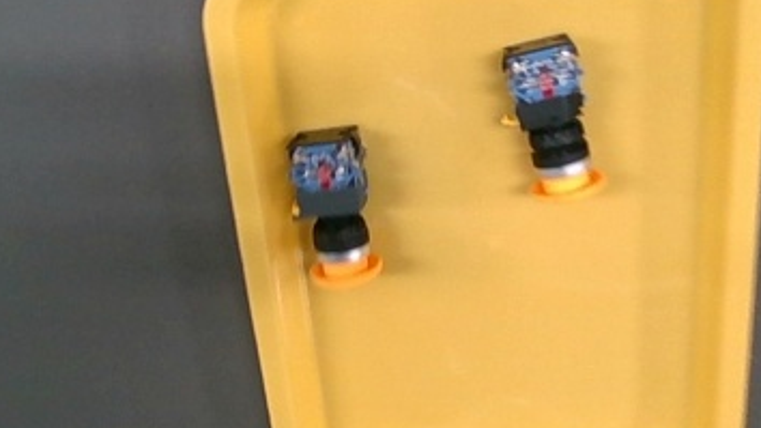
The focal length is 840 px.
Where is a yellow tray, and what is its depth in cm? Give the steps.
Location: (534, 336)
Edge pixels: (242, 243), (757, 211)
Apparent size = √((757 - 242)² + (243 - 211)²) = 516 px
Actual size ≈ 26.4 cm
Distance = focal length × actual size / apparent size = 840 × 26.4 / 516 = 43.0 cm
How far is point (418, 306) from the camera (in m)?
0.472
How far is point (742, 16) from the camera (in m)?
0.385
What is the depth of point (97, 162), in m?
0.454
